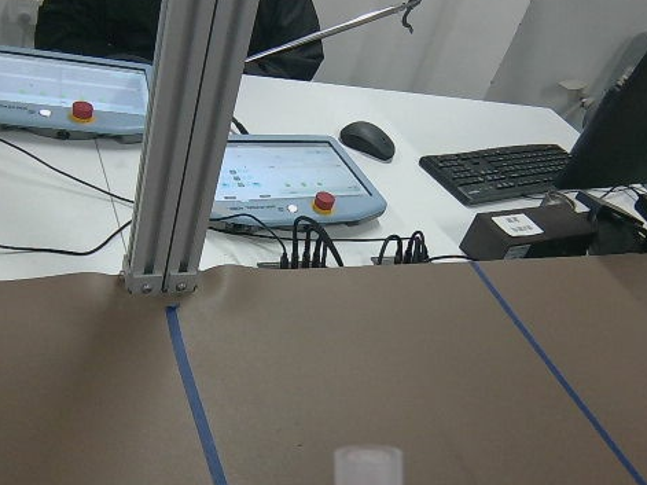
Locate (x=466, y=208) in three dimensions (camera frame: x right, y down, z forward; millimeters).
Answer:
(255, -61, 1145)

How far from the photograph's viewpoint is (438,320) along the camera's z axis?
27.59 inches

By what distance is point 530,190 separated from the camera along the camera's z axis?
124.0cm

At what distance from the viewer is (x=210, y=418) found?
514 mm

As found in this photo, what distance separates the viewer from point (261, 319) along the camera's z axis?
0.62 meters

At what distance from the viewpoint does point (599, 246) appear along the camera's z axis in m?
1.09

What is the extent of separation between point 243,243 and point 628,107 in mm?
581

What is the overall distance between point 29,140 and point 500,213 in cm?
71.4

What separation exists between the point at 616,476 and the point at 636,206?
88.4 cm

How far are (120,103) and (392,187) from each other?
468mm

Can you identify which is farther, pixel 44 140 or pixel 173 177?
pixel 44 140

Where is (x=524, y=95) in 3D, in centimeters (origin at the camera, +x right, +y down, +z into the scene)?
(76.1, -55.7, 245.3)

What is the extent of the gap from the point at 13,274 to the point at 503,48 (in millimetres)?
1999

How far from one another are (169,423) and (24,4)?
2.13 metres

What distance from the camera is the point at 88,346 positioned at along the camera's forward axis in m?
0.53

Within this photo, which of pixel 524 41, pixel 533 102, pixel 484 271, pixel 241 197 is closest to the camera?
pixel 484 271

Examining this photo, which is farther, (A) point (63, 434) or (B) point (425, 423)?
(B) point (425, 423)

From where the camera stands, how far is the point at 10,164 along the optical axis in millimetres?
869

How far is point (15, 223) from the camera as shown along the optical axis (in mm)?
783

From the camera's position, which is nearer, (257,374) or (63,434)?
(63,434)

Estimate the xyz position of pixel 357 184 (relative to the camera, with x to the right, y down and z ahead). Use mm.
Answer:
(55, -92, 1029)

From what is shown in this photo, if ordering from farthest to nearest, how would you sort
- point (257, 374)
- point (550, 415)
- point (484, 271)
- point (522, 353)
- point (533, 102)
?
point (533, 102), point (484, 271), point (522, 353), point (550, 415), point (257, 374)

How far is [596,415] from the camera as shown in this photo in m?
0.66
